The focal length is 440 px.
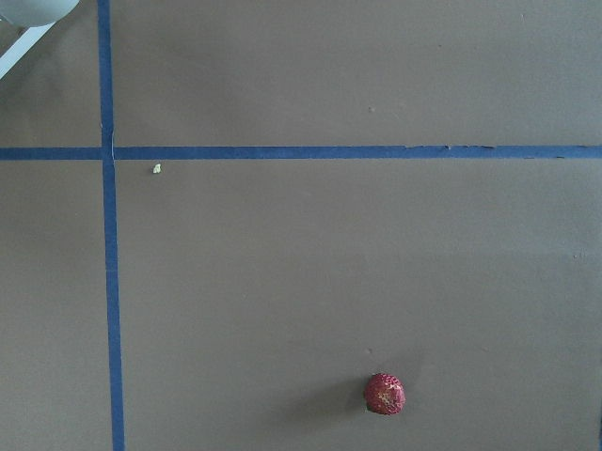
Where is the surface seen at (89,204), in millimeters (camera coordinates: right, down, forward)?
(-167, -19, 344)

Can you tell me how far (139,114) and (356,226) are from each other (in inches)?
7.47

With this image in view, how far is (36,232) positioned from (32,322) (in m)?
0.07

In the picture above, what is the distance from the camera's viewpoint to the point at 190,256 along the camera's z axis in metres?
0.35

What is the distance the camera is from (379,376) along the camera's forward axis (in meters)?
0.34

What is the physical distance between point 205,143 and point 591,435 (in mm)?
390

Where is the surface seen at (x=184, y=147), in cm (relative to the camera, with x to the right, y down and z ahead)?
(-9.1, -6.2, 34.1)

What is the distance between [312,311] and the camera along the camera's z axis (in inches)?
13.74

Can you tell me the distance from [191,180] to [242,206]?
44 millimetres

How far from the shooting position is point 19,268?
348 millimetres

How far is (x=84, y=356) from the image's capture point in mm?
353

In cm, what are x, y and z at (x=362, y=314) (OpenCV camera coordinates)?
(4.9, 6.9, 34.9)

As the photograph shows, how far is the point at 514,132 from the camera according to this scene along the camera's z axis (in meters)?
0.34

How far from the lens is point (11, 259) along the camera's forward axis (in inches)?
13.69

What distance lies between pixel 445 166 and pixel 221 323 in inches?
8.49

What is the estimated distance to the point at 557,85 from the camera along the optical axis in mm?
335

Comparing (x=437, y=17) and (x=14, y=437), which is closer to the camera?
(x=437, y=17)

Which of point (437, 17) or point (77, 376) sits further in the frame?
point (77, 376)

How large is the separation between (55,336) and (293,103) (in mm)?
266

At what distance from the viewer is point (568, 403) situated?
1.154ft
